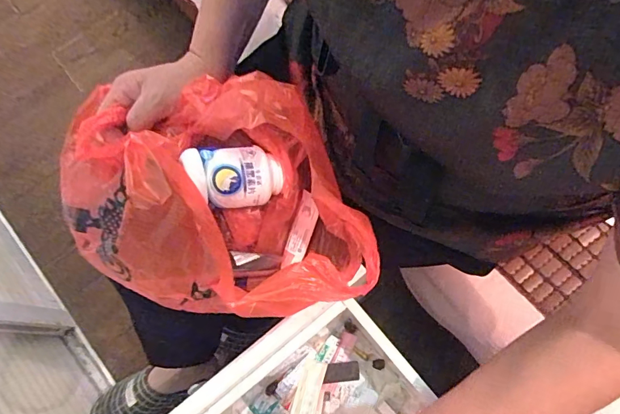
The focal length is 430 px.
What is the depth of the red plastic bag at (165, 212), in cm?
41.7
